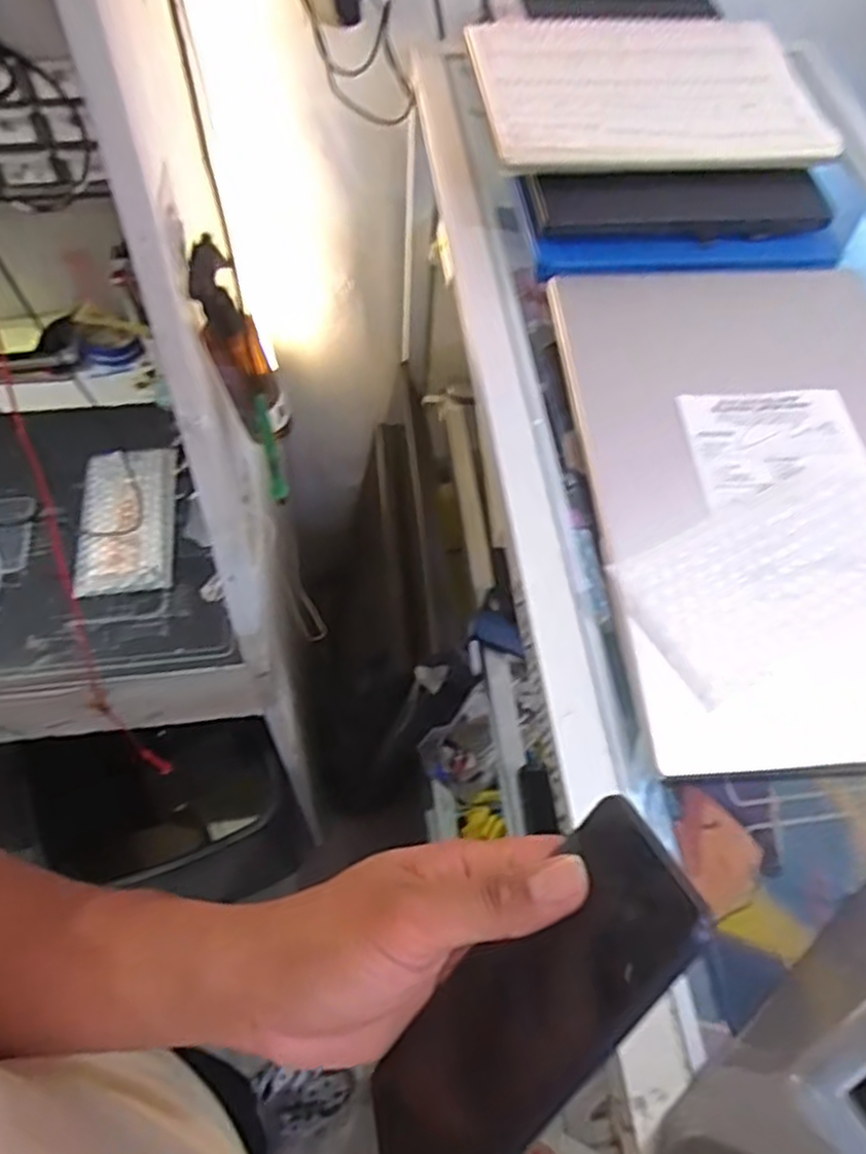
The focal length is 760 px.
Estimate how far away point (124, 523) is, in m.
0.76
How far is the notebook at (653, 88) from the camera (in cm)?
60.4
